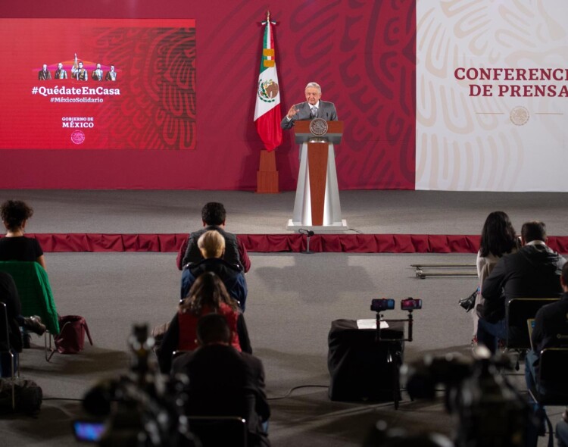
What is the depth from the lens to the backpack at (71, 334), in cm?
1011.1
